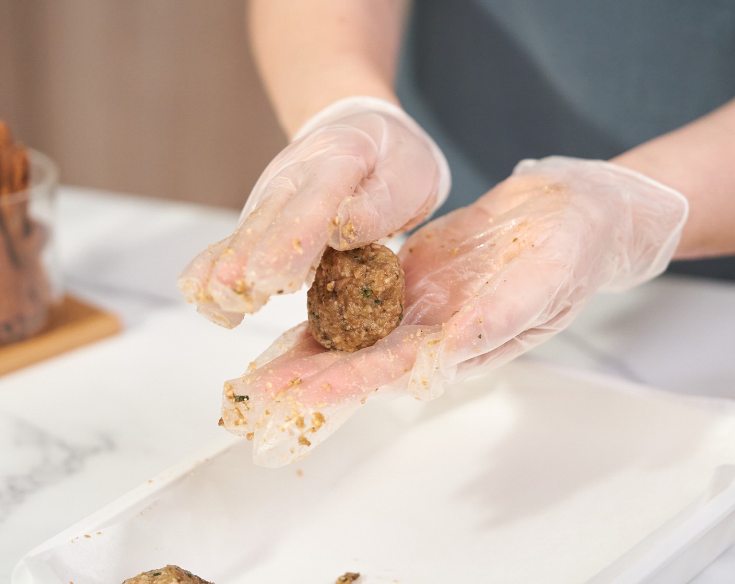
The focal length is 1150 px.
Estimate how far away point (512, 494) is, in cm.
44.9
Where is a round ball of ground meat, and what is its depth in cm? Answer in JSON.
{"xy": [356, 297], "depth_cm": 41.5}
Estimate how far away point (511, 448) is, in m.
0.471
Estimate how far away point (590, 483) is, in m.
0.446
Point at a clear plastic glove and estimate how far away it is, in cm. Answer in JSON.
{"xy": [469, 296], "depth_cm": 44.5}
